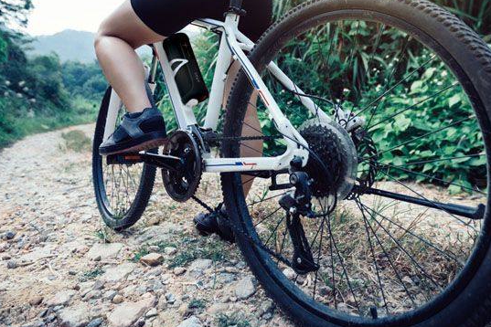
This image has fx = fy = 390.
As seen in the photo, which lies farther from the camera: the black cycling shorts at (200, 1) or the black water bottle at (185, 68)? The more distant is the black water bottle.
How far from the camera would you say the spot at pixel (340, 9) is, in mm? That's 817 mm.
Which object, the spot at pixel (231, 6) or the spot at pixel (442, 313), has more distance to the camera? My answer is the spot at pixel (231, 6).
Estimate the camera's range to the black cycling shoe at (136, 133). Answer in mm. Its depth is about 1058 mm.
